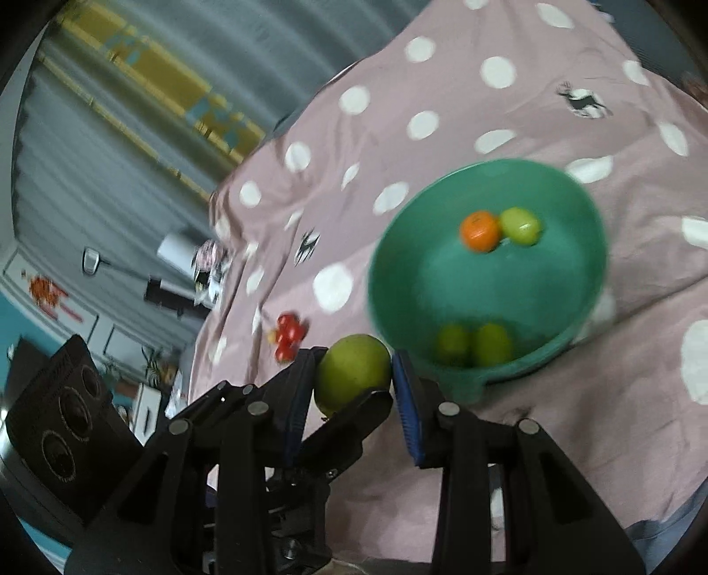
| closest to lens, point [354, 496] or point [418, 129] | point [354, 496] |
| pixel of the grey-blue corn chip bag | can't see any grey-blue corn chip bag |
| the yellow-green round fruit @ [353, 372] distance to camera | 10.5 centimeters |
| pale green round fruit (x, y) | [521, 226] |
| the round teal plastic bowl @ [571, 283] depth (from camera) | 17.8 centimeters |
